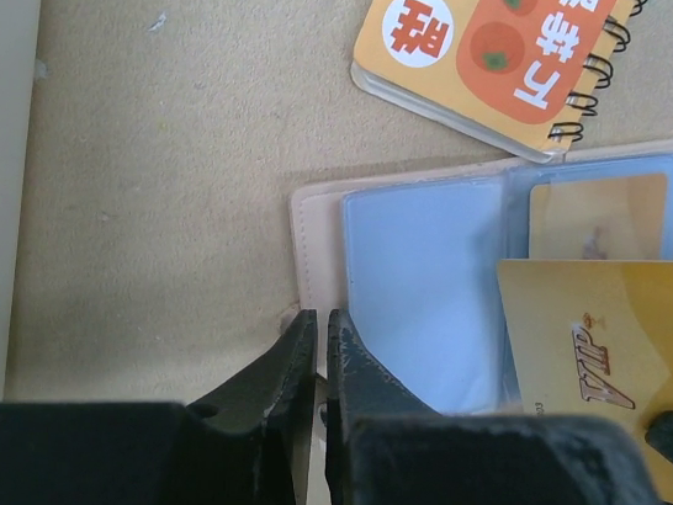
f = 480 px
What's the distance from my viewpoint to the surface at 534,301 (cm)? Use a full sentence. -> From the lens, the surface at 534,301 is about 16.4 centimeters away.
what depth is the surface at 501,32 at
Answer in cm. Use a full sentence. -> The surface at 501,32 lies at roughly 14.5 centimeters from the camera.
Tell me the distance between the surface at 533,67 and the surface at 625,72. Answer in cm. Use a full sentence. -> The real-world distance between the surface at 533,67 and the surface at 625,72 is approximately 4.7 centimeters.
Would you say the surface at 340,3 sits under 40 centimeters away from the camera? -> yes
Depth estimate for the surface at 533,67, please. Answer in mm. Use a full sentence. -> The surface at 533,67 has a depth from the camera of 149 millimeters.
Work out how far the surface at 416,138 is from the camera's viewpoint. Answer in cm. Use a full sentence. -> In camera coordinates, the surface at 416,138 has a depth of 16.2 centimeters.
